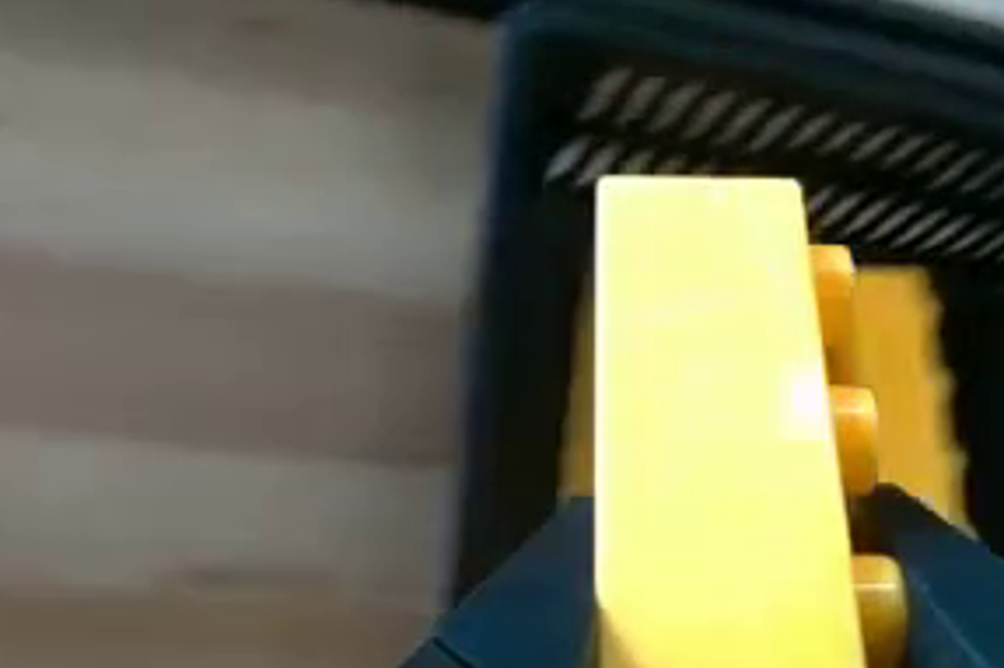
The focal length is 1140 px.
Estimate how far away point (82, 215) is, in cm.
21.8
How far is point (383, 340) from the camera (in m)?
0.23
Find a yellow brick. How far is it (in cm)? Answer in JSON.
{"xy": [711, 379], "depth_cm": 9.6}
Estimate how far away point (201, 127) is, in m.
0.23
